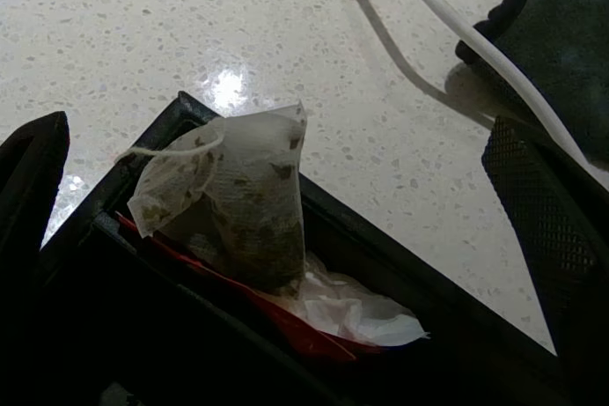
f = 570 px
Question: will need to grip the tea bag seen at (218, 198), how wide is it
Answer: Best guess: 4 centimetres.

